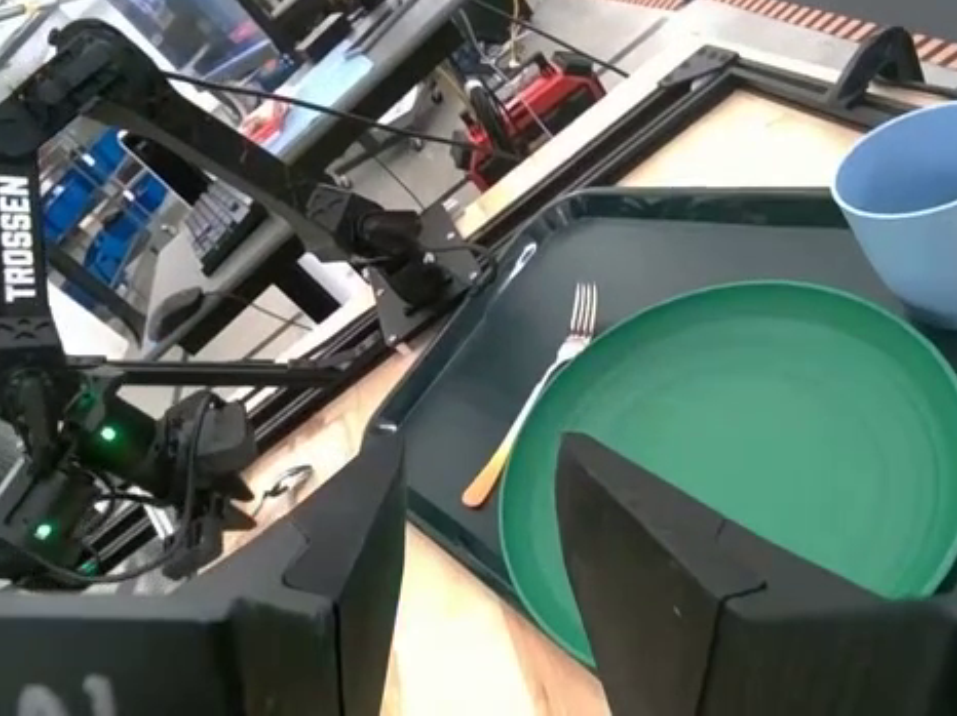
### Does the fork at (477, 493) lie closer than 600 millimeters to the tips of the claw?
yes

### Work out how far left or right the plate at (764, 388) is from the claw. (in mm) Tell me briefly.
About 201 millimeters to the right, I think.

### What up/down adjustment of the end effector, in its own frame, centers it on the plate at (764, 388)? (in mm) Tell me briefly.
It's 108 millimeters down in the gripper's frame.

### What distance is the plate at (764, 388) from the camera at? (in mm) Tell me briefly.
Approximately 404 millimeters.

